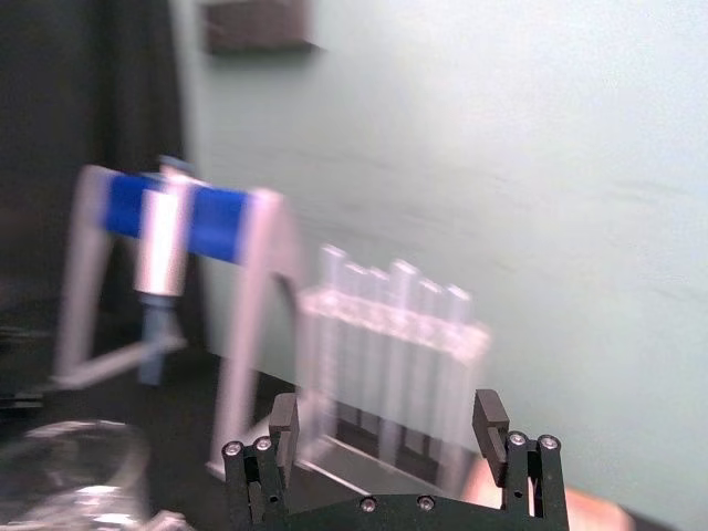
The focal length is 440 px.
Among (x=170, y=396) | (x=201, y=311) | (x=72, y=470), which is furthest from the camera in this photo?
(x=201, y=311)

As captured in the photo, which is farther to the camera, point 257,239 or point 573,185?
point 573,185

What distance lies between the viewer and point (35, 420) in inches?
19.37

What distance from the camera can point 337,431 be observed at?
500mm

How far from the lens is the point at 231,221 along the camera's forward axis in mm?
423

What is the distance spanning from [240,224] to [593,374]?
58.0 centimetres

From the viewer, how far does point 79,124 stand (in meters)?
0.789

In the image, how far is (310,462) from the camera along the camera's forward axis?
0.450 metres

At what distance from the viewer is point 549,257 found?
2.168 ft

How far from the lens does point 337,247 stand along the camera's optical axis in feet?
2.800

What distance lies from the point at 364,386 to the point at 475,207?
0.401 meters

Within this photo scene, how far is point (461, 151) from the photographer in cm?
69.0

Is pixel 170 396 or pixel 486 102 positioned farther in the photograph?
pixel 486 102

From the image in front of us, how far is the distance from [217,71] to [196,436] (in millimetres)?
716

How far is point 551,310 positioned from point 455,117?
0.337 meters

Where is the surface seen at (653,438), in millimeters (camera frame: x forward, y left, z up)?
(647, -450, -259)

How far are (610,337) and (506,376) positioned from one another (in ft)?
0.579

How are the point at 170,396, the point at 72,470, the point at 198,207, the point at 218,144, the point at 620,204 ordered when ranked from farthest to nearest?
the point at 218,144
the point at 620,204
the point at 170,396
the point at 198,207
the point at 72,470

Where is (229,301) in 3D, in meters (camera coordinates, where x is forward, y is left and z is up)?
(1.054, 0.298, -0.085)

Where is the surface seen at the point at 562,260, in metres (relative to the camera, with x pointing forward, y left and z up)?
(0.652, -0.315, 0.009)

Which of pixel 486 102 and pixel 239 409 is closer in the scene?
pixel 239 409

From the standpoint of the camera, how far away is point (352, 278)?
1.245ft

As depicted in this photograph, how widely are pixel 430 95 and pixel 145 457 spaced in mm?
633
